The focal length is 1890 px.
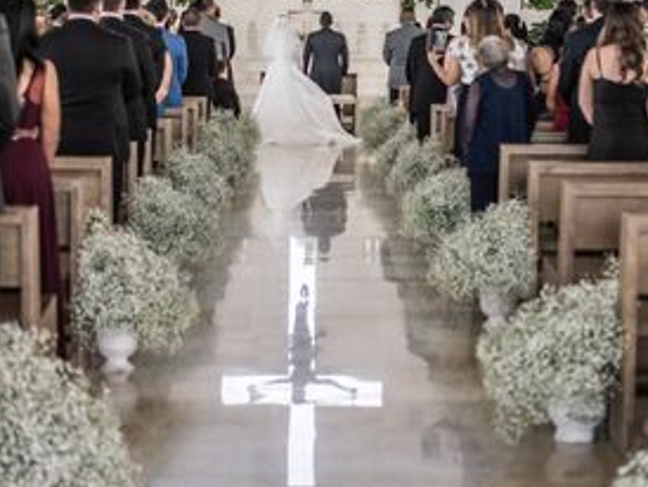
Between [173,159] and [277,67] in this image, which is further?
[277,67]

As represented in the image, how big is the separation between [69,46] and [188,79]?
8477mm

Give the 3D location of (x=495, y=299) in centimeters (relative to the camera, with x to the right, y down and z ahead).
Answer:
(74, 24, 820)

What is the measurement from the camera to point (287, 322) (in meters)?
8.55

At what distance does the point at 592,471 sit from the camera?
5753 millimetres

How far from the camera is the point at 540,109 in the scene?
542 inches

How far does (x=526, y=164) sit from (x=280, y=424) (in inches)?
120

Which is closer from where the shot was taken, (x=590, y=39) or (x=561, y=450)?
(x=561, y=450)

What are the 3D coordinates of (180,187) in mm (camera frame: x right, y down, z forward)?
(-892, -347, 11789)

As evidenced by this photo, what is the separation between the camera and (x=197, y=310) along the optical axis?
7919 millimetres

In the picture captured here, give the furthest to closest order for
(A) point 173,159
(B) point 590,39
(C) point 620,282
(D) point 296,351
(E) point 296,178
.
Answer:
(E) point 296,178 → (A) point 173,159 → (B) point 590,39 → (D) point 296,351 → (C) point 620,282

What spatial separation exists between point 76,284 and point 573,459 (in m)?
2.22

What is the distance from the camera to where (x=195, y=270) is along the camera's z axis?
10.1 metres

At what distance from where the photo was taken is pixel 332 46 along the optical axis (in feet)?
69.8

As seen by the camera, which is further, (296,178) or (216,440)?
(296,178)

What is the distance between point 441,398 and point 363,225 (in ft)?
18.7

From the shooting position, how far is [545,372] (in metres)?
5.99

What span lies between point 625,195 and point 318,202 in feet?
24.1

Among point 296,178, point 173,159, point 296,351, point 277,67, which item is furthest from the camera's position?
point 277,67

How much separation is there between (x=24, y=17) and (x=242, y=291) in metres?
2.82

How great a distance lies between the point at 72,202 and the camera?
7.32 metres

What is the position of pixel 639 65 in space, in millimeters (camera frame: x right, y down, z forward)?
(1393, -787, 8329)

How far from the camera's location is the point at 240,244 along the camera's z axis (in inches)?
449
